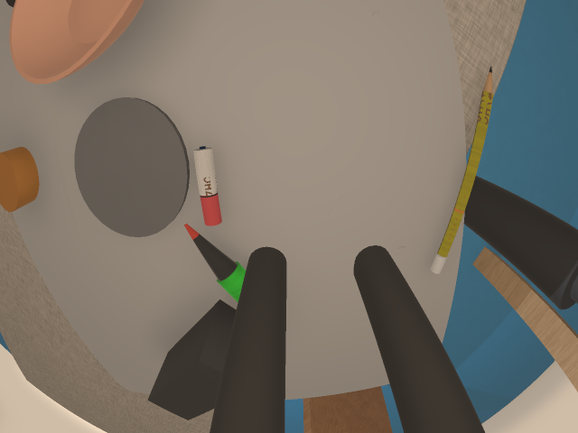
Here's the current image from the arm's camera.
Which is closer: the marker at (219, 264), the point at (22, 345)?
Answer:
the marker at (219, 264)
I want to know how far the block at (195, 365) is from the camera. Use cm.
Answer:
around 13.1 cm
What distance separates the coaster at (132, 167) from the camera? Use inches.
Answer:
around 5.5 in
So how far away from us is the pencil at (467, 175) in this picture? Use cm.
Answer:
around 13.8 cm
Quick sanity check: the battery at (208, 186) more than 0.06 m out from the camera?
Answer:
yes
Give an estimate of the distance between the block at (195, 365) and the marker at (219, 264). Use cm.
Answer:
around 6.3 cm
